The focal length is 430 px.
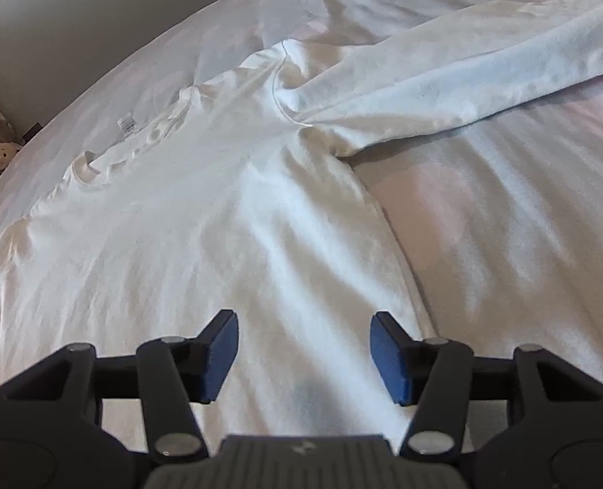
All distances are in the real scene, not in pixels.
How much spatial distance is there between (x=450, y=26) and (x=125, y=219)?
1.032 feet

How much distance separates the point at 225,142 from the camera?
0.342 m

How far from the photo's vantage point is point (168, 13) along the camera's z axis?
157.7 cm

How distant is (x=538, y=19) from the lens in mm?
249

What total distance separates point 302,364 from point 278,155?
0.152 m

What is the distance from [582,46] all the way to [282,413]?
25.2 centimetres

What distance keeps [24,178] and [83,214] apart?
0.498 metres

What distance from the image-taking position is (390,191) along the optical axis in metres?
0.237

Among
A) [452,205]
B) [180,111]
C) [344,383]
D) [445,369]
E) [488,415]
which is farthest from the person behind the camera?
[180,111]

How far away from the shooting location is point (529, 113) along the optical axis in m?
0.218

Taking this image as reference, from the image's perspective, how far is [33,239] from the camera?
457 mm

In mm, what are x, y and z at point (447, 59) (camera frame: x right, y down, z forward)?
(103, -130, 271)

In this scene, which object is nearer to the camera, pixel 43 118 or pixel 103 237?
pixel 103 237

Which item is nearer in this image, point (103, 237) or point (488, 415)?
point (488, 415)

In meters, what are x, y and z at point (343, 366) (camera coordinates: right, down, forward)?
(0.018, 0.052, 0.177)

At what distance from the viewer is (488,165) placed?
0.692ft

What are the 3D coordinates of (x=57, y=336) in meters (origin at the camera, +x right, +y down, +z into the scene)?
(-0.193, 0.076, 0.297)

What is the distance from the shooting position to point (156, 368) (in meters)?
0.079

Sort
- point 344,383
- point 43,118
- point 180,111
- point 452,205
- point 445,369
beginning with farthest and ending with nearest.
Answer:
1. point 43,118
2. point 180,111
3. point 452,205
4. point 344,383
5. point 445,369

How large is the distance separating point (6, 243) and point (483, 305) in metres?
0.564

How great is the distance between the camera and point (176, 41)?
0.794 meters

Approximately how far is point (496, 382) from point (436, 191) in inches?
6.04
